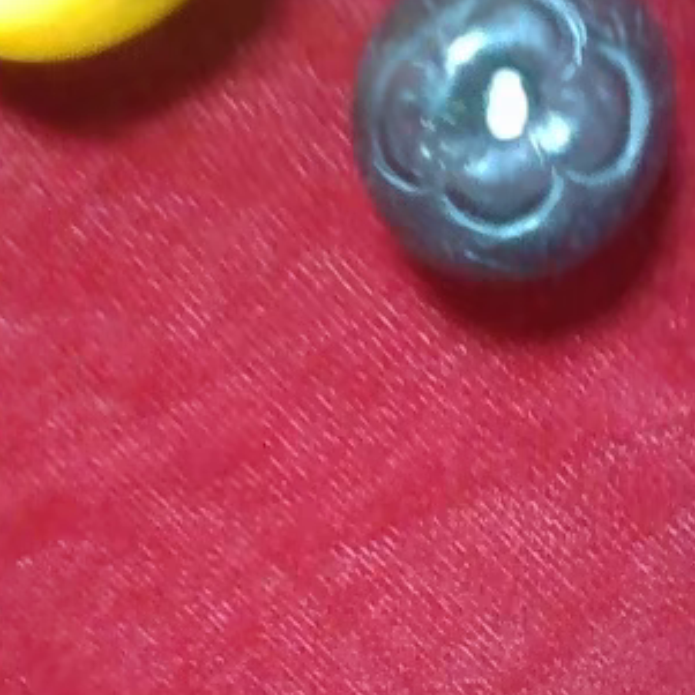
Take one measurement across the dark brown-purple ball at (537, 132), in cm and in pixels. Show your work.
True size ≈ 5.5 cm
Edges: (354, 132), (668, 132)
Size in pixels = 668 - 354 = 314 px
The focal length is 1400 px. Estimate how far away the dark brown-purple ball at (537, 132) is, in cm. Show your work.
Depth = focal length · true size / size in pixels = 1400 · 5.5 / 314 = 24.5 cm
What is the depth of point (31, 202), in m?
0.306
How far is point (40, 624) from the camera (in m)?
0.330
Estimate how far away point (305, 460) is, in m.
0.313
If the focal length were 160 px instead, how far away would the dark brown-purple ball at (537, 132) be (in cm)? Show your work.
Depth = focal length · true size / size in pixels = 160 · 5.5 / 314 = 2.8 cm
